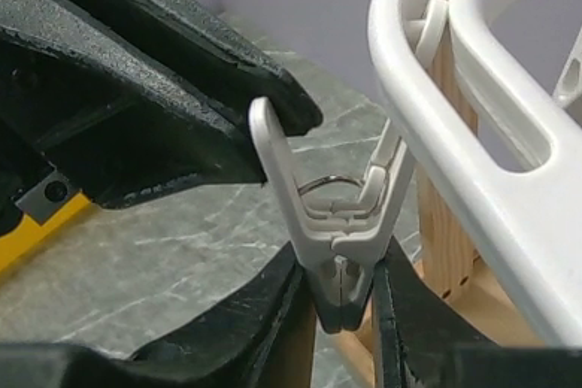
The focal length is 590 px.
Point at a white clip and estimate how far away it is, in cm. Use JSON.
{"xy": [339, 236], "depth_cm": 11.2}
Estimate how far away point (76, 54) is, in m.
0.12
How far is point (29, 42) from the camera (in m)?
0.12
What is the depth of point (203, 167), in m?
0.13
